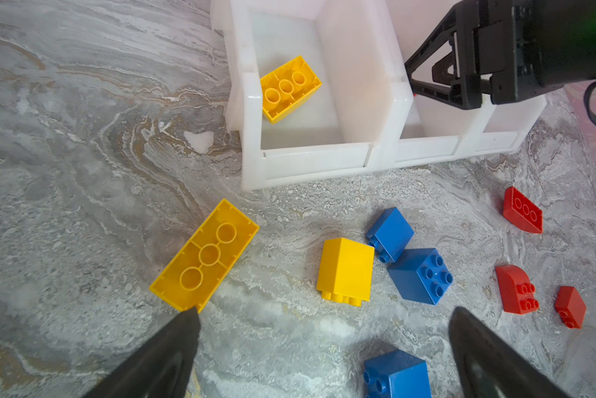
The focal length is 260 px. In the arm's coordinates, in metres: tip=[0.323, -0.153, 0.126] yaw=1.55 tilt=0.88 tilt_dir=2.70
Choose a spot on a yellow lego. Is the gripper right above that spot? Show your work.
Yellow lego: at (187, 283)
Going straight down, the gripper lands at: (253, 294)
Error right in the image ≈ -0.045 m
Error up in the image ≈ 0.010 m
Image right, in the arm's axes = (cos(yaw), sin(yaw)) = (cos(1.55), sin(1.55)) = (0.021, 1.000)
Image up, in the arm's axes = (-sin(yaw), cos(yaw)) = (-1.000, 0.021)
Move = error right · image right + error up · image up = -0.045 · (0.021, 1.000) + 0.010 · (-1.000, 0.021) = (-0.011, -0.045) m
Target = tip + move = (0.323, -0.153) + (-0.011, -0.045) = (0.312, -0.198) m
Length of the move = √((-0.011)² + (-0.045)²) = 0.046 m
Lined up (within 0.02 m)? 0.046 ≥ 0.02, so no
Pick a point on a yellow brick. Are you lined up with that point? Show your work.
Yellow brick: at (346, 265)
Going straight down, the gripper lands at: (253, 294)
Error right in the image ≈ 0.062 m
Error up in the image ≈ 0.018 m
Image right, in the arm's axes = (cos(yaw), sin(yaw)) = (cos(1.55), sin(1.55)) = (0.021, 1.000)
Image up, in the arm's axes = (-sin(yaw), cos(yaw)) = (-1.000, 0.021)
Move = error right · image right + error up · image up = 0.062 · (0.021, 1.000) + 0.018 · (-1.000, 0.021) = (-0.017, 0.062) m
Target = tip + move = (0.323, -0.153) + (-0.017, 0.062) = (0.306, -0.091) m
Length of the move = √((-0.017)² + 0.062²) = 0.064 m
Lined up (within 0.02 m)? 0.064 ≥ 0.02, so no
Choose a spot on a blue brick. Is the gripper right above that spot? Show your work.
Blue brick: at (420, 275)
Going straight down, the gripper lands at: (253, 294)
Error right in the image ≈ 0.130 m
Error up in the image ≈ 0.011 m
Image right, in the arm's axes = (cos(yaw), sin(yaw)) = (cos(1.55), sin(1.55)) = (0.021, 1.000)
Image up, in the arm's axes = (-sin(yaw), cos(yaw)) = (-1.000, 0.021)
Move = error right · image right + error up · image up = 0.130 · (0.021, 1.000) + 0.011 · (-1.000, 0.021) = (-0.008, 0.130) m
Target = tip + move = (0.323, -0.153) + (-0.008, 0.130) = (0.315, -0.023) m
Length of the move = √((-0.008)² + 0.130²) = 0.130 m
Lined up (within 0.02 m)? 0.130 ≥ 0.02, so no
